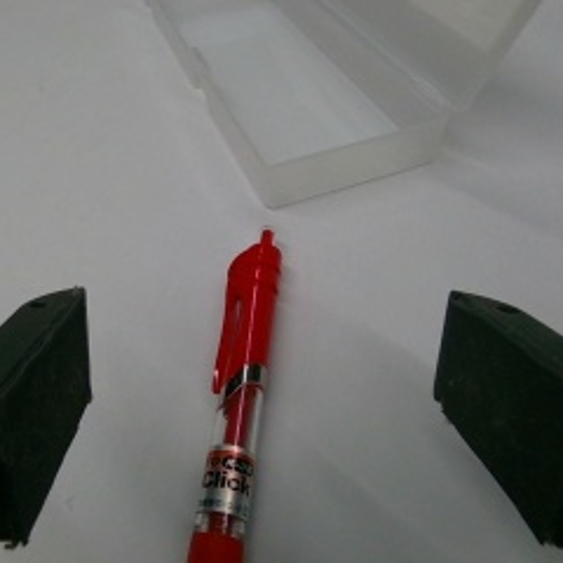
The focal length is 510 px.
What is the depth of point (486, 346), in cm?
8.5
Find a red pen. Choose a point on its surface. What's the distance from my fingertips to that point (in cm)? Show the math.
Where the fingertips would meet: at (253, 311), depth ~ 11.2 cm
Red pen: at (252, 273), depth ~ 15.5 cm
Forward = object depth - fingertip depth = 15.5 - 11.2 = 4.3 cm
Right of the fingertips ~ 0.3 cm
Down from the fingertips ~ -0.9 cm
Distance = sqrt(forward**2 + right**2 + down**2) = sqrt(4.3**2 + 0.3**2 + (-0.9)**2) = 4.4 cm
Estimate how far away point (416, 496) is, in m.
0.121
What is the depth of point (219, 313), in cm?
16.0
